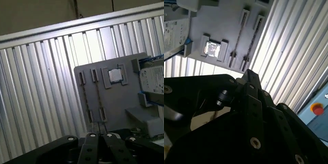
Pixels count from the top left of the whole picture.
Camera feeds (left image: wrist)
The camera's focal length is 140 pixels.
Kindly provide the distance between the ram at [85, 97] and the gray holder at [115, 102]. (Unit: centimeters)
The vector from the ram at [85, 97] to the gray holder at [115, 102] has a length of 8.4 centimeters.
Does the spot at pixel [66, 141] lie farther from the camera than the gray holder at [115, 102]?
no
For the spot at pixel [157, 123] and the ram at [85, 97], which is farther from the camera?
Of the spot at pixel [157, 123] and the ram at [85, 97], the more distant from the viewpoint is the ram at [85, 97].
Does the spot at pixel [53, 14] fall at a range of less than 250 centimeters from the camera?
yes
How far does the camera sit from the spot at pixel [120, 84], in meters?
The distance from the camera to the spot at pixel [120, 84] is 0.367 meters.
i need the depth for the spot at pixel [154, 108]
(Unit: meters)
The camera is separated from the spot at pixel [154, 108] by 0.371 meters.
